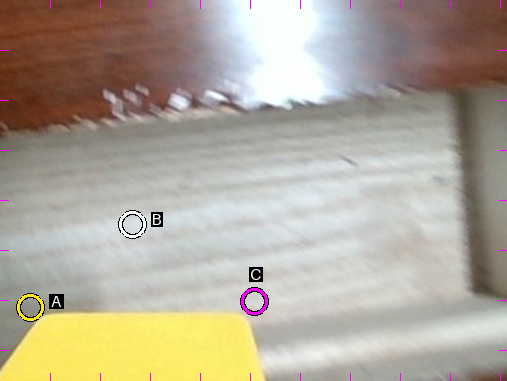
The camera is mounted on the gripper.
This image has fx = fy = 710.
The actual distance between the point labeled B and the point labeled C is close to 61 millimetres.
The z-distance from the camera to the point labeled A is 284 millimetres.
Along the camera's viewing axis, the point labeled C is 302 millimetres out.
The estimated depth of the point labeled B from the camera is 291 millimetres.
